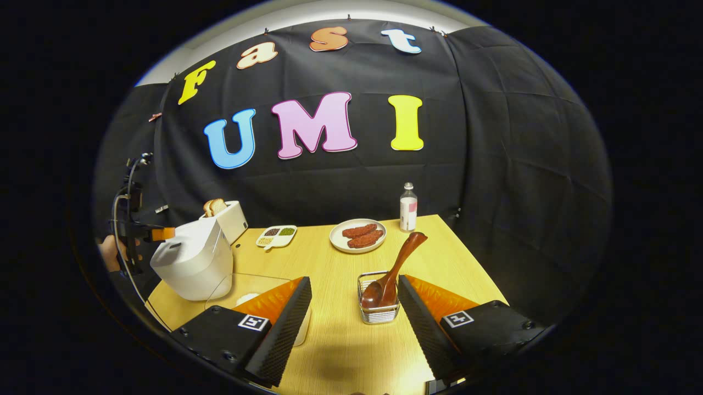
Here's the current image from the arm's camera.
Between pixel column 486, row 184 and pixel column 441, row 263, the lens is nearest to pixel column 441, row 263.
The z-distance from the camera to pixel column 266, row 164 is 72.2 centimeters.
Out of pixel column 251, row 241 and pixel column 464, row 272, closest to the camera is pixel column 464, row 272.
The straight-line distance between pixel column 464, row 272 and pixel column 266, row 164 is 87.9 centimeters.
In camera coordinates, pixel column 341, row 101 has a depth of 64.9 centimeters.
